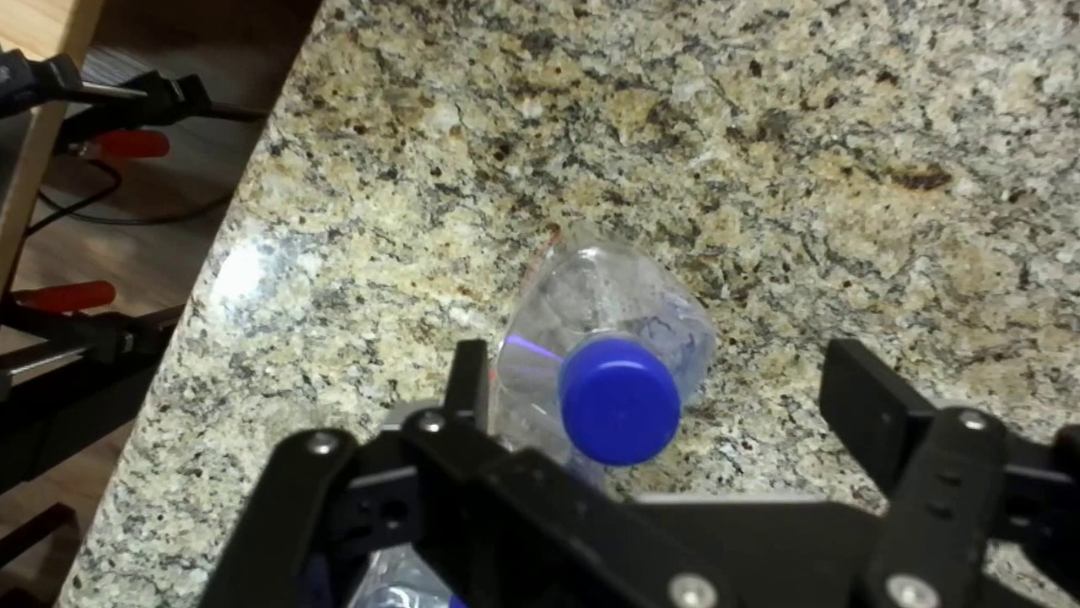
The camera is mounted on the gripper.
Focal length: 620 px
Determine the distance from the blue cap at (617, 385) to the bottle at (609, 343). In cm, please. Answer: Looks like 1.4 cm.
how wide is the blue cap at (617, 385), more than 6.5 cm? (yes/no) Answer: no
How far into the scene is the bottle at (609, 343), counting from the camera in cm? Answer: Somewhere near 16.0 cm.
